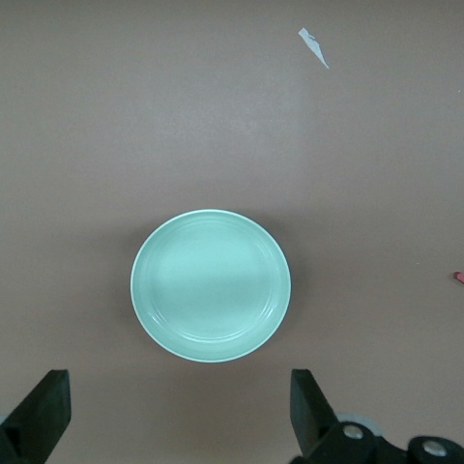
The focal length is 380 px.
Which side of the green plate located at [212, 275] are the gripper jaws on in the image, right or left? left
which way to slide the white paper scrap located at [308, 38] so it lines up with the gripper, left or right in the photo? left
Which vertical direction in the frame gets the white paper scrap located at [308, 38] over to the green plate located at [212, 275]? down
